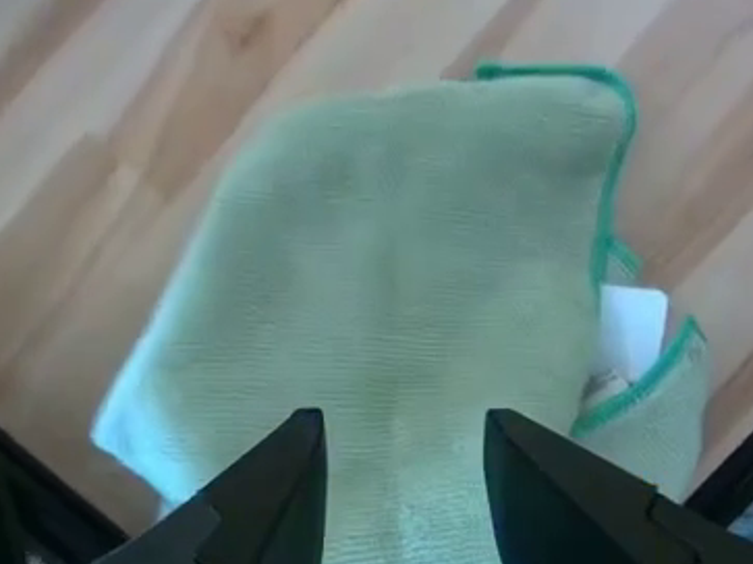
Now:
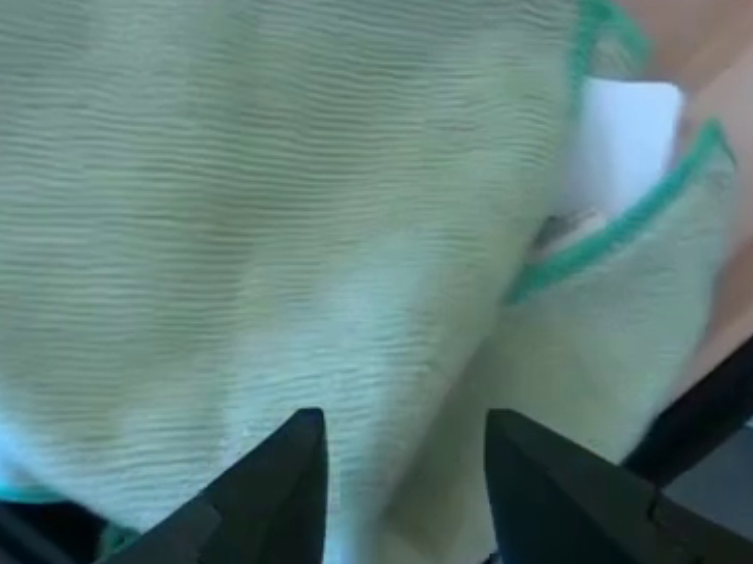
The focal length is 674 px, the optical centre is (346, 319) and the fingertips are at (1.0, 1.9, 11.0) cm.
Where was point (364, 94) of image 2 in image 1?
[463, 303]
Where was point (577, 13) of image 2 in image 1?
[594, 245]
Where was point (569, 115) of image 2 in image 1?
[594, 310]
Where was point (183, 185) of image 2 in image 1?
[354, 370]
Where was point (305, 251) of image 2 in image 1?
[433, 411]
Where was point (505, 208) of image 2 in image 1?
[559, 373]
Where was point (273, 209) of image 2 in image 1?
[410, 383]
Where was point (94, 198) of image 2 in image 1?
[297, 381]
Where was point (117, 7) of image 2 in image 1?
[312, 257]
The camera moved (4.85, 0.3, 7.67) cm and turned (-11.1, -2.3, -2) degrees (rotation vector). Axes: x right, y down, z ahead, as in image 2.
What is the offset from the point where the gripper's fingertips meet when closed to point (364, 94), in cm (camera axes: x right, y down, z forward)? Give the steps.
Match in image 1: (463, 303)
Lens distortion: small
With the camera's turn undone = (463, 303) rotated by (11.1, 2.3, 2) degrees = (497, 174)
Parallax in x = 497 - 364 = 133 px
Pixels from centre = 497 - 346 = 151 px
Depth = (focal length · move right - pixels from centre · move ahead) / parallax = (674 · 4.85 - 151 · 7.67) / 133 = (3268.9 - 1158.17) / 133 = 2110.73 / 133 = 15.9 cm
Right of the camera = (x - centre x) · depth / focal length = (364 - 346) · 15.9 / 674 = 0.4 cm
Down from the camera = (y - centre y) · depth / focal length = (94 - 319) · 15.9 / 674 = -5.3 cm
Offset = (right, down, depth) - fingertips = (0.4, -5.3, 15.9) - (1.0, 1.9, 11.0) = (-0.6, -7.2, 4.9) cm
Would the fingertips close on that exact spot? no
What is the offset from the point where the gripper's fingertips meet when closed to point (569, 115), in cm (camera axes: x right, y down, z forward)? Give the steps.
Match in image 1: (594, 310)
Lens distortion: small
With the camera's turn undone = (594, 310) rotated by (11.1, 2.3, 2) degrees = (633, 186)
Parallax in y = 186 - 115 = 71 px
Pixels from centre = 186 - 319 = -133 px
Depth = (focal length · move down - pixels from centre · move ahead) / parallax = (674 · 0.3 - (-133) · 7.67) / 71 = (202.2 - (-1020.11)) / 71 = 1222.31 / 71 = 17.2 cm
Right of the camera = (x - centre x) · depth / focal length = (569 - 346) · 17.2 / 674 = 5.7 cm
Down from the camera = (y - centre y) · depth / focal length = (115 - 319) · 17.2 / 674 = -5.2 cm
Offset = (right, down, depth) - fingertips = (5.7, -5.2, 17.2) - (1.0, 1.9, 11.0) = (4.7, -7.1, 6.2) cm
Would the fingertips close on that exact spot? no
